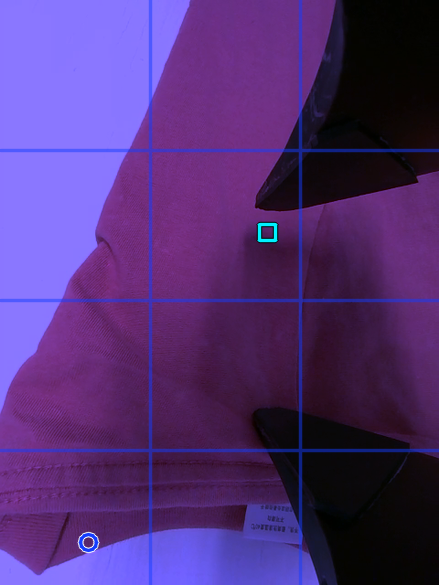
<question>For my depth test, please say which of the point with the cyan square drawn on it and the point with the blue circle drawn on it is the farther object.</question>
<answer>The point with the cyan square drawn on it, by depth.</answer>
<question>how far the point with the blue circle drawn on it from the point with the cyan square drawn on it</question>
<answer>It comes to 14.4 centimetres.</answer>
